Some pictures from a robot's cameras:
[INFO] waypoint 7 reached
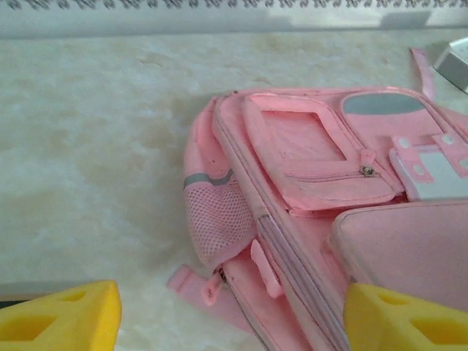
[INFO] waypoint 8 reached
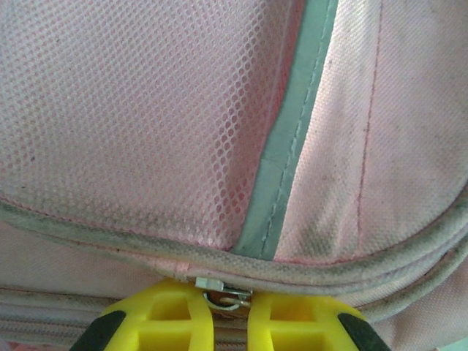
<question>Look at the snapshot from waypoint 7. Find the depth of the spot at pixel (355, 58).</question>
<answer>About 53.5 cm.</answer>
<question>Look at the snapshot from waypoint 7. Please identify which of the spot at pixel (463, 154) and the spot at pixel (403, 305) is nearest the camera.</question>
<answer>The spot at pixel (403, 305).</answer>
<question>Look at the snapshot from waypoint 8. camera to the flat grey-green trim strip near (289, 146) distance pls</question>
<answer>About 6.5 cm.</answer>
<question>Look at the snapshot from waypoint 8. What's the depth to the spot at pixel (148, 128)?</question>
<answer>About 7.2 cm.</answer>
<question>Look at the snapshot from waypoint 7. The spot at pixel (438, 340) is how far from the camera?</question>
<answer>About 7.3 cm.</answer>
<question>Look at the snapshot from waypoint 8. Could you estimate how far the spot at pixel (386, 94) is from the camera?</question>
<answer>About 7.5 cm.</answer>
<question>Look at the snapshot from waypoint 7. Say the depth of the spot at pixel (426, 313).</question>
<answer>About 7.2 cm.</answer>
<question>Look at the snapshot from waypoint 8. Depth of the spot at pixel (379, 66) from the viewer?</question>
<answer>About 7.5 cm.</answer>
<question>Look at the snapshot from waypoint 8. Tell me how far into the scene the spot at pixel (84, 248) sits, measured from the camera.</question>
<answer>About 6.8 cm.</answer>
